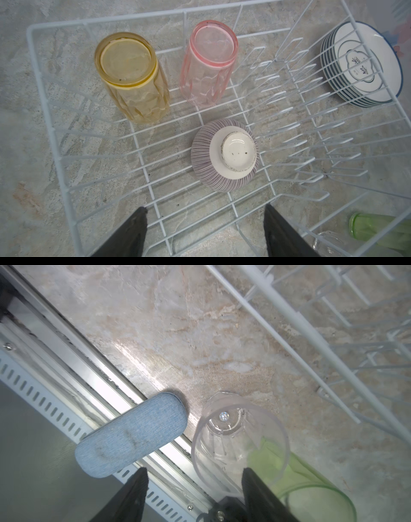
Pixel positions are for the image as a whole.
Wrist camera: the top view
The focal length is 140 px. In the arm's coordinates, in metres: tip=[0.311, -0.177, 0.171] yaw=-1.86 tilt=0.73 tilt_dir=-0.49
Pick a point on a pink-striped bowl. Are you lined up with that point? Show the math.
Pink-striped bowl: at (224, 155)
Where the gripper would land, going straight down: (185, 189)
Gap right in the picture ≈ 0.045 m
Gap up in the picture ≈ 0.044 m
Picture right, in the arm's axes = (cos(yaw), sin(yaw)) = (cos(-1.86), sin(-1.86)) = (-0.285, -0.958)
Picture up, in the arm's axes = (-sin(yaw), cos(yaw)) = (0.958, -0.285)
Move = gap right × picture right + gap up × picture up = 0.045 × (-0.285, -0.958) + 0.044 × (0.958, -0.285) = (0.029, -0.056) m
Goal = tip + move = (0.311, -0.177) + (0.029, -0.056) = (0.340, -0.233) m
Length of the move = √(0.029² + (-0.056)²) = 0.063 m
Lined up (within 0.02 m)? 0.063 ≥ 0.02, so no
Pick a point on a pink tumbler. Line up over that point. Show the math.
Pink tumbler: at (208, 62)
Where the gripper would land, going straight down: (185, 189)
Gap right in the picture ≈ 0.019 m
Gap up in the picture ≈ 0.144 m
Picture right, in the arm's axes = (cos(yaw), sin(yaw)) = (cos(-1.86), sin(-1.86)) = (-0.285, -0.958)
Picture up, in the arm's axes = (-sin(yaw), cos(yaw)) = (0.958, -0.285)
Move = gap right × picture right + gap up × picture up = 0.019 × (-0.285, -0.958) + 0.144 × (0.958, -0.285) = (0.133, -0.059) m
Goal = tip + move = (0.311, -0.177) + (0.133, -0.059) = (0.444, -0.236) m
Length of the move = √(0.133² + (-0.059)²) = 0.145 m
Already lined up (within 0.02 m)? 0.145 ≥ 0.02, so no
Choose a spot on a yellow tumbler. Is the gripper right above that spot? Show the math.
Yellow tumbler: at (131, 75)
Where the gripper would land, going straight down: (185, 189)
Gap right in the picture ≈ -0.066 m
Gap up in the picture ≈ 0.117 m
Picture right, in the arm's axes = (cos(yaw), sin(yaw)) = (cos(-1.86), sin(-1.86)) = (-0.285, -0.958)
Picture up, in the arm's axes = (-sin(yaw), cos(yaw)) = (0.958, -0.285)
Move = gap right × picture right + gap up × picture up = -0.066 × (-0.285, -0.958) + 0.117 × (0.958, -0.285) = (0.131, 0.030) m
Goal = tip + move = (0.311, -0.177) + (0.131, 0.030) = (0.442, -0.147) m
Length of the move = √(0.131² + 0.030²) = 0.134 m
Lined up (within 0.02 m)? 0.134 ≥ 0.02, so no
